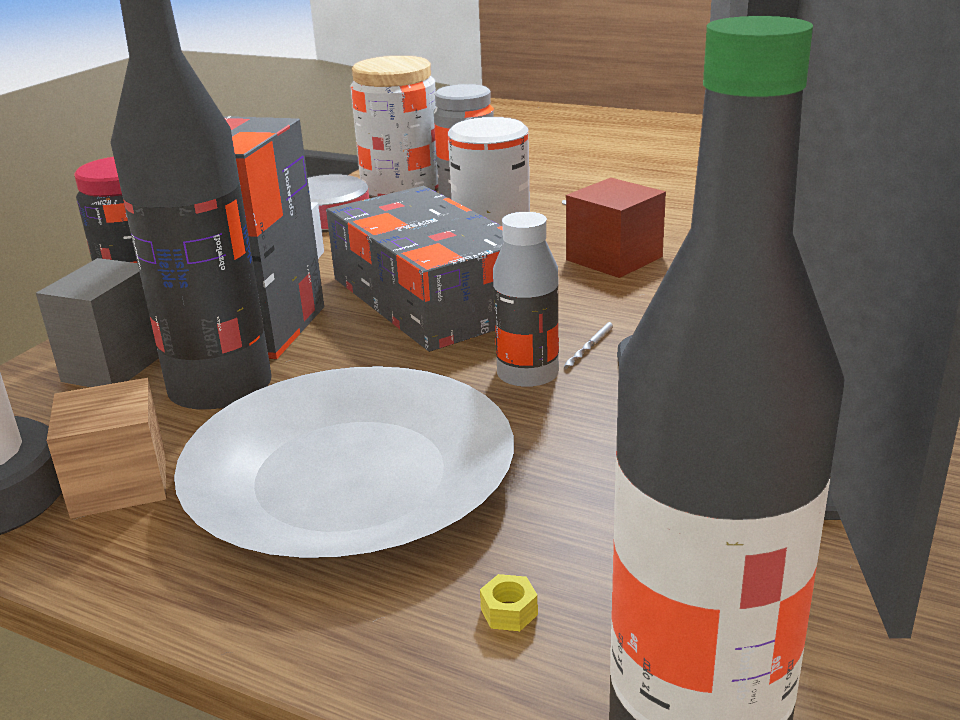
Q: Tell me how far into the scene the plate @ column 344, row 462 sits, measured from the camera. (Unit: cm) Number only.
A: 62.7
Q: Based on this photo, what's the distance between the block @ column 107, row 447 and the plate @ column 344, row 462 in cm? Number only.
A: 14.1
Q: Checking: how far is pixel column 829, row 443 from my camera right now in cm? Number only.
A: 33.1
Q: Guess how far pixel column 843, row 130 is from the lens. (Unit: cm) Number only.
A: 43.3
Q: If I'm looking through this camera, how far away is pixel column 405, row 203 in cm? Number only.
A: 86.1
Q: For my depth test, please say which of pixel column 50, row 459 and pixel column 36, row 324 is the farther object.
A: pixel column 36, row 324
Q: From the camera, how far is the block @ column 107, row 447 in cm? Number only.
A: 58.0
Q: What is the distance between the camera and pixel column 227, row 288 in cm? Number only.
A: 66.7
